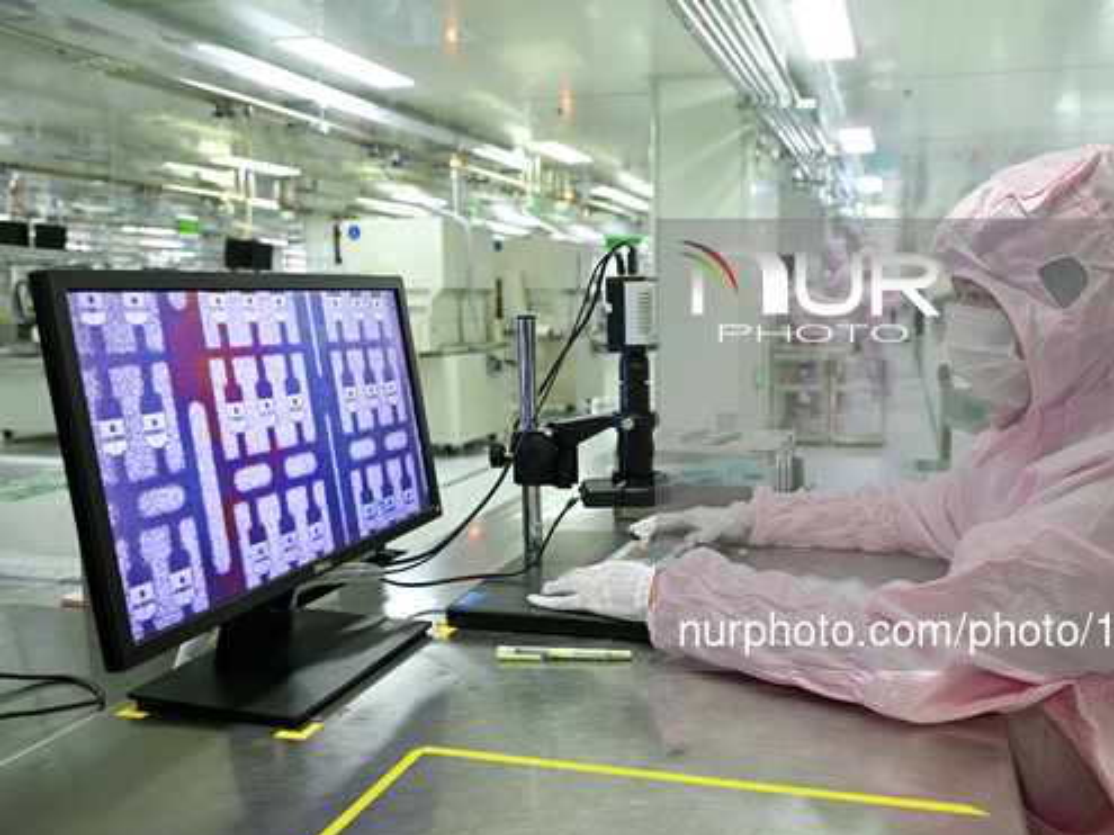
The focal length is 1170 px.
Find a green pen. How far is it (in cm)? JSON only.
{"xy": [559, 653], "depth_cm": 117.1}
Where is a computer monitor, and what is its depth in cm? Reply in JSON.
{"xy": [235, 469], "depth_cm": 101.3}
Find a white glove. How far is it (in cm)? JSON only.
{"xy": [602, 590], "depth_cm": 124.3}
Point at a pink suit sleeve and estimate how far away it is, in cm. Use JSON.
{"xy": [860, 518], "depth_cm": 161.1}
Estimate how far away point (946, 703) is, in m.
1.05
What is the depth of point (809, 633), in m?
1.10
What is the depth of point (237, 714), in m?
1.03
